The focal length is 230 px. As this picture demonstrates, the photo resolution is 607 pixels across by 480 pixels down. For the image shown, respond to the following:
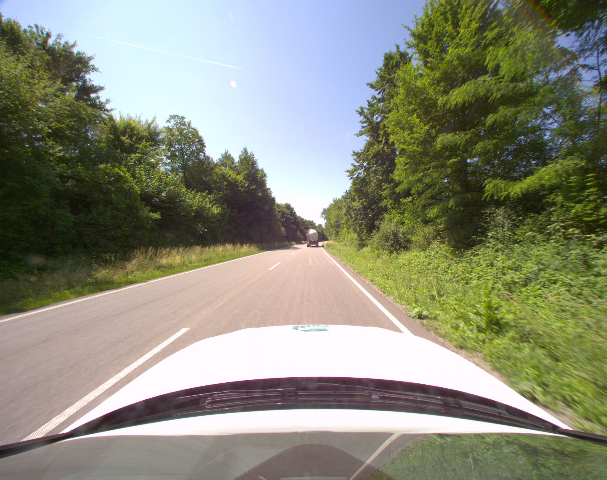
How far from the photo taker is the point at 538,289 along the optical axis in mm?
5230

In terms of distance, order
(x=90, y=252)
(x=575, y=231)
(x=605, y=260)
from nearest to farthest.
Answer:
(x=605, y=260) < (x=575, y=231) < (x=90, y=252)

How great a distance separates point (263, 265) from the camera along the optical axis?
14211 millimetres

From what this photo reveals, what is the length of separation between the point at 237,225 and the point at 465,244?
31.3m

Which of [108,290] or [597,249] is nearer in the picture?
[597,249]

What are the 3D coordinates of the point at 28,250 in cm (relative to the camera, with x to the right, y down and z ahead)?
(-1114, 46, 905)

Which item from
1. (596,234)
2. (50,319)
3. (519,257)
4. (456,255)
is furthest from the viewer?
(456,255)

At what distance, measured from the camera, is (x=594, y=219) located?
213 inches

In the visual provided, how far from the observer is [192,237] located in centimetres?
2305

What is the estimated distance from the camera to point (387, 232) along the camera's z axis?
16475 millimetres

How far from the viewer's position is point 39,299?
18.9 ft

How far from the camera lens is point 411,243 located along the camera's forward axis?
51.0 ft

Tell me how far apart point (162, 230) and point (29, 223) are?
973 centimetres

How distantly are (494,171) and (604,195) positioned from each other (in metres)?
5.81

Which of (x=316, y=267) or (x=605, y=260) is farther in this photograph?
(x=316, y=267)

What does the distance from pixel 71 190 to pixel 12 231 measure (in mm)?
2823

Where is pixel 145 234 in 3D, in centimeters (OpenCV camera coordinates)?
(-1103, -30, 1541)

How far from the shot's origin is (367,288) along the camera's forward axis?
23.0 ft

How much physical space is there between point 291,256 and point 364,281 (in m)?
12.4

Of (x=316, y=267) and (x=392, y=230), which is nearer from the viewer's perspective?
(x=316, y=267)

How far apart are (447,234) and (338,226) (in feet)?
138

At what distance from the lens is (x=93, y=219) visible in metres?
11.3

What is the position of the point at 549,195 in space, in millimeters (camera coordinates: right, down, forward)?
(7241, -1271, 6805)
